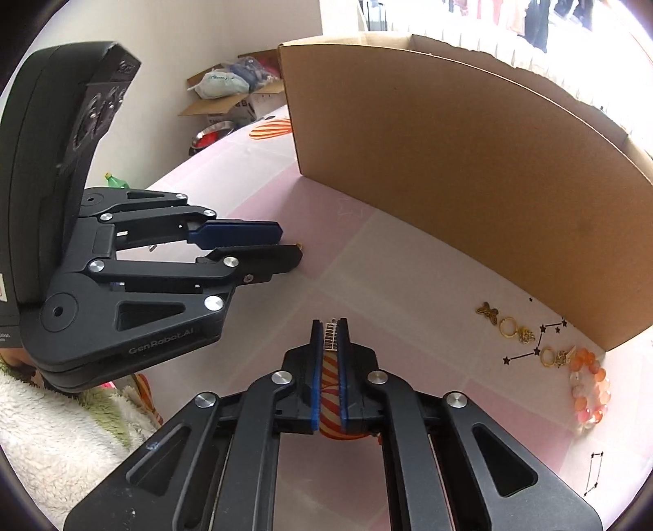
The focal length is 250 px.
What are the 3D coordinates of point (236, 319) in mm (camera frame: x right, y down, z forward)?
(-57, 29, 137)

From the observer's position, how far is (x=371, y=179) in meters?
0.157

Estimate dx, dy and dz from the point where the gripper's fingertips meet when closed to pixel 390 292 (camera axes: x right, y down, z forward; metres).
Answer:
(0.031, -0.023, 0.011)

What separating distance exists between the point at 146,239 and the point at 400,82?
6.06 inches

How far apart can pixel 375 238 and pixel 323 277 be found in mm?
44

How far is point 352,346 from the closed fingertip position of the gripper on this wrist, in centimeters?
3.2

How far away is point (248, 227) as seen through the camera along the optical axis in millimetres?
143

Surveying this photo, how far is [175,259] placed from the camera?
0.166 metres

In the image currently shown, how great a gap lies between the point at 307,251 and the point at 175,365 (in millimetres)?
112

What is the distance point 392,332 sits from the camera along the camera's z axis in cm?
12.7

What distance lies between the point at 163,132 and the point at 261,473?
131.3 centimetres

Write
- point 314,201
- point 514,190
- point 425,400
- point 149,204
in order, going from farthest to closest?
point 314,201, point 149,204, point 514,190, point 425,400

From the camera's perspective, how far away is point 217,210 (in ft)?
0.628

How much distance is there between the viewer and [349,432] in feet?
0.223

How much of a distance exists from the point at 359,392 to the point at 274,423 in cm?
2.9

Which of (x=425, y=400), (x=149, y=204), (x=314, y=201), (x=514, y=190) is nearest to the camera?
(x=425, y=400)

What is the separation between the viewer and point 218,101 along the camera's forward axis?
77.7 cm

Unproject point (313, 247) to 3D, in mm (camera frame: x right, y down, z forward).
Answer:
(-13, -14, 162)

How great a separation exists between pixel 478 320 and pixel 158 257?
233 millimetres

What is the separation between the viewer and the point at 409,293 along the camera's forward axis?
0.456 ft

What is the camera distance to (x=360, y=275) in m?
0.148

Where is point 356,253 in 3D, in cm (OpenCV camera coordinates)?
(1.4, -1.0, 15.7)

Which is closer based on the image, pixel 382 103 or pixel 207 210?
pixel 382 103

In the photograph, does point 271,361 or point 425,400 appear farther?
point 271,361

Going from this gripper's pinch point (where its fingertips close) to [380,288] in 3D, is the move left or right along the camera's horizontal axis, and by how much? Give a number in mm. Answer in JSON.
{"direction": "right", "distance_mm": 26}

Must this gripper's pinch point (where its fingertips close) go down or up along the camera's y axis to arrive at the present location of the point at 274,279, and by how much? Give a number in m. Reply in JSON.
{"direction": "up", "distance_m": 0.030}

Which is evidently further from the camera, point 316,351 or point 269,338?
point 269,338
